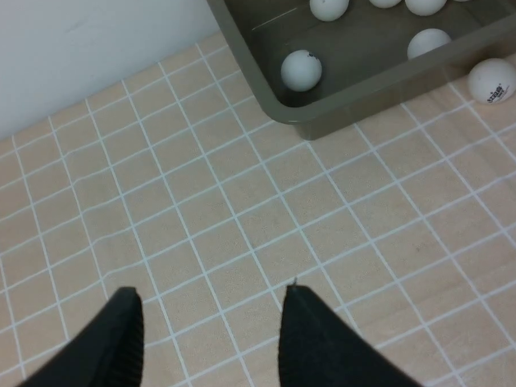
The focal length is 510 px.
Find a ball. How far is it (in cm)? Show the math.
Position in the image: (492, 79)
Endpoints: (483, 61), (503, 101)
Apparent span = √((503 − 483)² + (101 − 61)²) = 45 px
Physical span ≈ 3.9 cm
Depth = focal length × physical span ÷ apparent span = 510 × 3.9 ÷ 45 = 44.2 cm
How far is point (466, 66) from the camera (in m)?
0.47
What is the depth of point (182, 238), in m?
0.49
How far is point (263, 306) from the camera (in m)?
0.45
